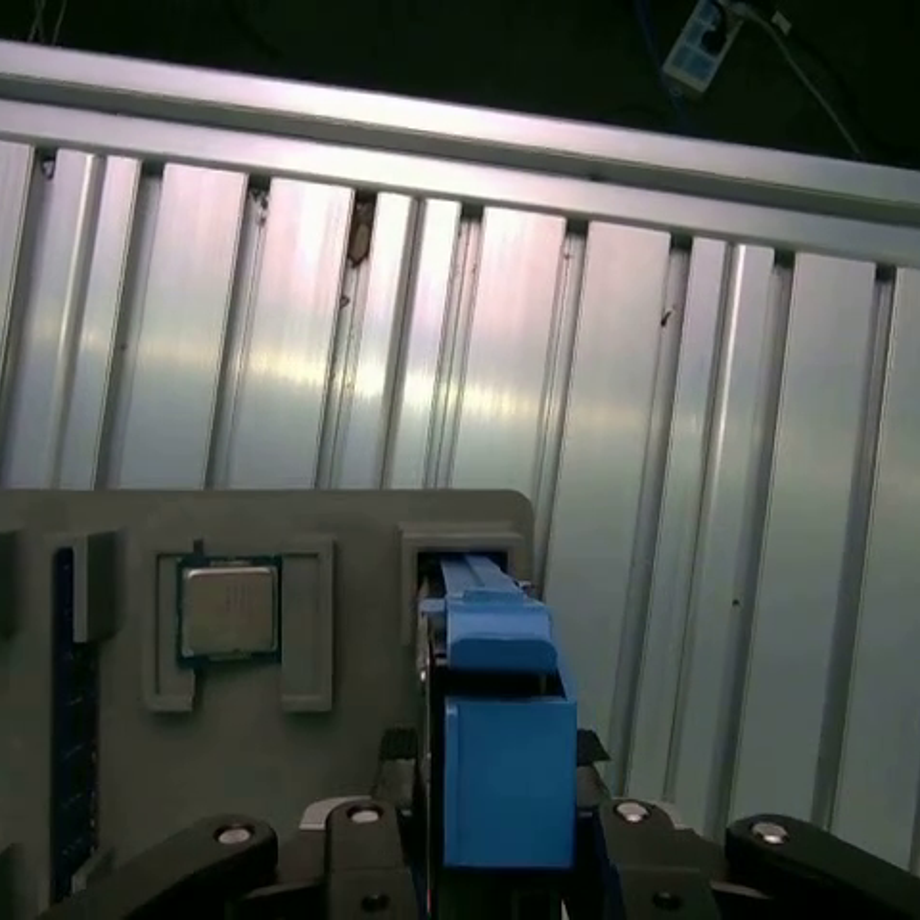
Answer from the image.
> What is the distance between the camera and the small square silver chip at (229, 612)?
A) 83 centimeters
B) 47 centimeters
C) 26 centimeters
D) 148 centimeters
C
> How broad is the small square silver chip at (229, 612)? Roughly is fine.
3 centimeters
